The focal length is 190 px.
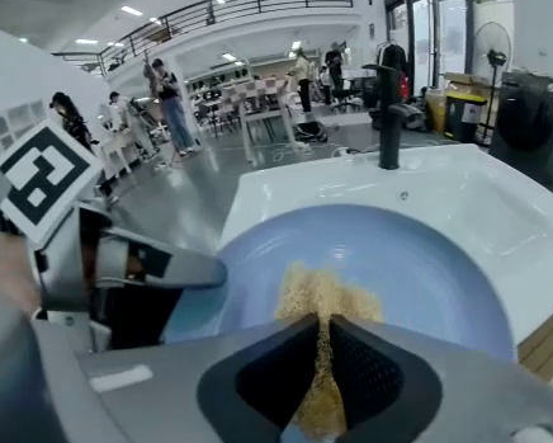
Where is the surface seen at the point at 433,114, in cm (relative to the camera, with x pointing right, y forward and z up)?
(192.6, 174.0, 141.9)

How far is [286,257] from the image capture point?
19.5cm

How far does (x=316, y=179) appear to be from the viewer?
0.342 m

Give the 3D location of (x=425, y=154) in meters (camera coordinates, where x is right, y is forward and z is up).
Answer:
(0.318, 0.325, 0.153)

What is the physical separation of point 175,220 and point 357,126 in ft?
8.026

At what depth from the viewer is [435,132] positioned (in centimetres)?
173.7

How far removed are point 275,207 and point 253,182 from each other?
10.3 cm

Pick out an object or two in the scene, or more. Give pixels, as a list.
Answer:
- sponge [318,296]
- plate [428,272]

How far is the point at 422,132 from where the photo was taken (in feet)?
5.864

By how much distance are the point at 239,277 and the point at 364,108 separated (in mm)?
4642

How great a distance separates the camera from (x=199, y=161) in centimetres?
268.6

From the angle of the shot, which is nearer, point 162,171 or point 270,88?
point 270,88

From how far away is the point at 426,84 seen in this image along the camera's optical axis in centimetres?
241.8

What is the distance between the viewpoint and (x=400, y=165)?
1.033 feet

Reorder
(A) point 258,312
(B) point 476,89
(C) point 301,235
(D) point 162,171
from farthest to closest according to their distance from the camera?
(D) point 162,171
(B) point 476,89
(C) point 301,235
(A) point 258,312

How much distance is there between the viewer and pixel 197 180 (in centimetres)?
217.0

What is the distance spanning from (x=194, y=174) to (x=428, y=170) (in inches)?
97.55

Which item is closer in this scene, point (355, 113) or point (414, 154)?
point (414, 154)
